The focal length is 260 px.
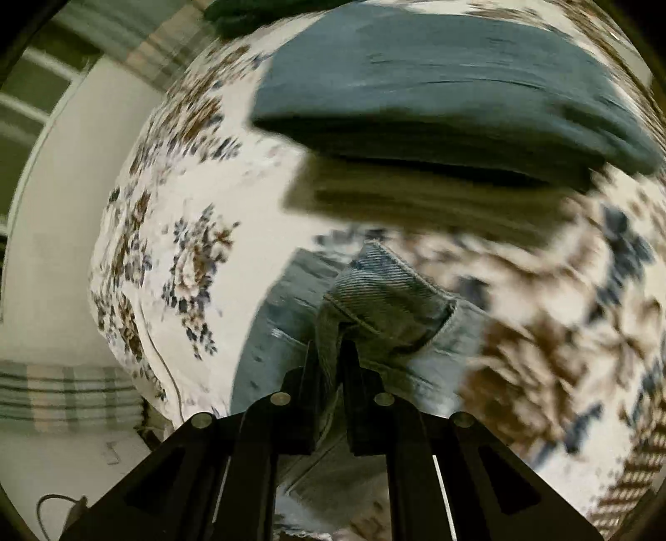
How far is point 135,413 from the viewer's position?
3.535 ft

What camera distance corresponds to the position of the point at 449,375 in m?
0.16

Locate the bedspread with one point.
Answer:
[200,207]

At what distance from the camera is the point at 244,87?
364mm

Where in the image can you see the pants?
(274,333)

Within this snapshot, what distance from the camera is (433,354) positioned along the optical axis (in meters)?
0.16

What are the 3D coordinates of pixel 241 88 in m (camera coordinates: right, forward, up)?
(-0.172, 0.369, 0.372)

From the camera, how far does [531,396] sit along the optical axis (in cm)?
13.3

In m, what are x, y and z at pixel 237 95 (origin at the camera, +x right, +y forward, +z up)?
(-0.174, 0.366, 0.350)

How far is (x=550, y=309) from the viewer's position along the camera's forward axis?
134mm

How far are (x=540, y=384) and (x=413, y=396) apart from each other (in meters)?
0.10

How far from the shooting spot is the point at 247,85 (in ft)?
1.19

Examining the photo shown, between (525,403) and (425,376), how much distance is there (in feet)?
0.28

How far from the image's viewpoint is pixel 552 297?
13.4cm
